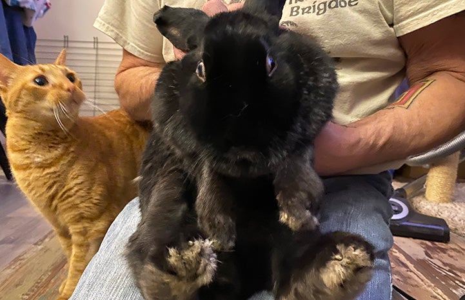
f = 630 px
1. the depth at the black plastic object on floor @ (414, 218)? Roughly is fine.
147 centimeters
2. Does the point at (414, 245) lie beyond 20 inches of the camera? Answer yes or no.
yes
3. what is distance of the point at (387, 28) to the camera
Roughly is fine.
79 centimeters
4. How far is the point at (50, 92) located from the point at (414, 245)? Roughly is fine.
84 centimeters
